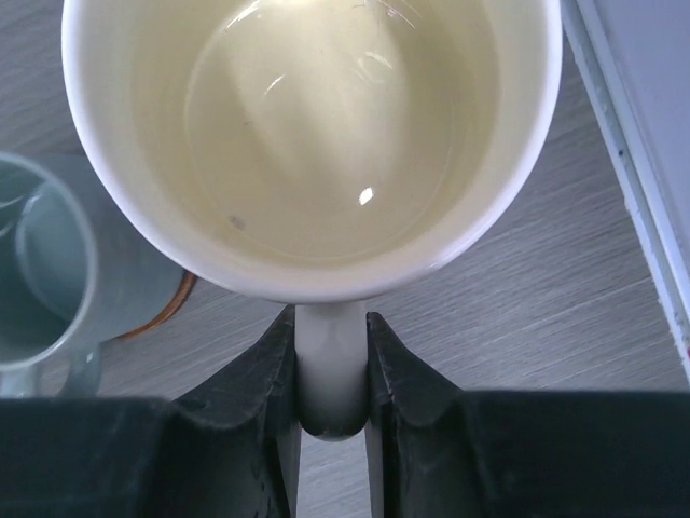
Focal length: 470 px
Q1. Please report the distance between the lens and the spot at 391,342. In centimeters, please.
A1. 11.3 cm

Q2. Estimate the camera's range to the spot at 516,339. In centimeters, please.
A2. 27.6 cm

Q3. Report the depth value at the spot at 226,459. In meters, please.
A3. 0.050 m

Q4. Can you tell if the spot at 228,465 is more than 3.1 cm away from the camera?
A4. yes

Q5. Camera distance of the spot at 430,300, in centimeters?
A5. 27.6 cm

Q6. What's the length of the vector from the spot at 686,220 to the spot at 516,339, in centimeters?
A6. 11.8 cm

